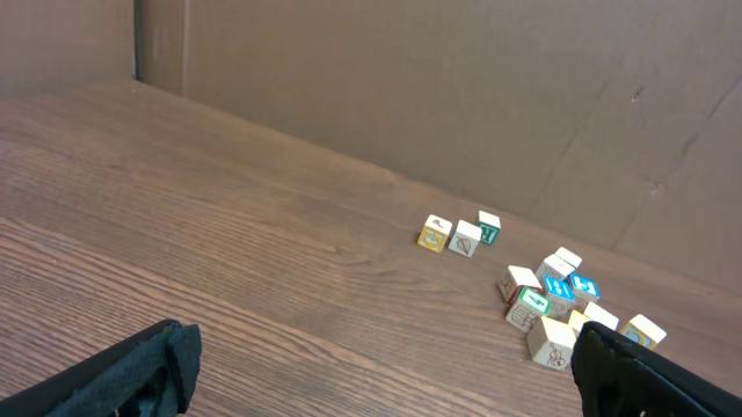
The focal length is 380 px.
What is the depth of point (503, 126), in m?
0.573
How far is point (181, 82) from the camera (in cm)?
69.4
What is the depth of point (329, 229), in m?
0.434
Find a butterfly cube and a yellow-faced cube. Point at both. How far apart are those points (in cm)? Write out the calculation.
Butterfly cube: at (531, 306), depth ~ 36.8 cm
Yellow-faced cube: at (436, 231), depth ~ 44.7 cm
Offset across the image ~ 10.6 cm
Depth offset = 44.7 - 36.8 = 7.9 cm
Total distance = sqrt(offset across the image**2 + depth offset**2) = sqrt(10.6**2 + 7.9**2) = 13.2 cm
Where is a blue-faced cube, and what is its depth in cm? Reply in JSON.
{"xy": [558, 290], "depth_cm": 40.2}
